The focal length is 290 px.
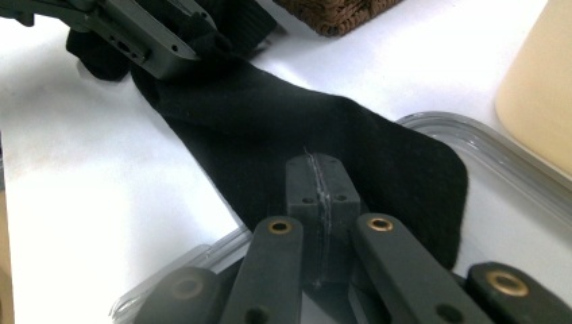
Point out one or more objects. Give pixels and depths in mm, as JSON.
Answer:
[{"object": "sock", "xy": [270, 128], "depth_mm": 114}, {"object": "tray", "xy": [513, 177], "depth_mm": 116}]

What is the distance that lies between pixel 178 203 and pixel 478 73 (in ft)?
0.527

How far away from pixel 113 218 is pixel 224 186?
0.059m

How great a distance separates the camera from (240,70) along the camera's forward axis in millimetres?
134

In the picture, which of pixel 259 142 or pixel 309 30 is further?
pixel 309 30

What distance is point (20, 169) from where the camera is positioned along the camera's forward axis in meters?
0.159

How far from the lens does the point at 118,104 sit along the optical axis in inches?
6.85

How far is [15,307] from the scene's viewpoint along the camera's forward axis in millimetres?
118

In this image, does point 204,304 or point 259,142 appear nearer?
point 204,304

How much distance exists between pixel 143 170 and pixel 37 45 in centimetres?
17.1

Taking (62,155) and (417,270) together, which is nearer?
(417,270)

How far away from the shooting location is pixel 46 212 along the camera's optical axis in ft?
0.463

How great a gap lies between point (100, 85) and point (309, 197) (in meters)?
0.176

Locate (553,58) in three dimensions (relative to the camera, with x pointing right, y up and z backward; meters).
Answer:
(0.088, 0.034, -0.096)

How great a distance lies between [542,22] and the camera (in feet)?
0.320

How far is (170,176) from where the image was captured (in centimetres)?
14.2

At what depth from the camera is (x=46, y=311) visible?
0.116m

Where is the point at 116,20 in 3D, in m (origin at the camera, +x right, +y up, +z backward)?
(-0.070, 0.058, -0.121)
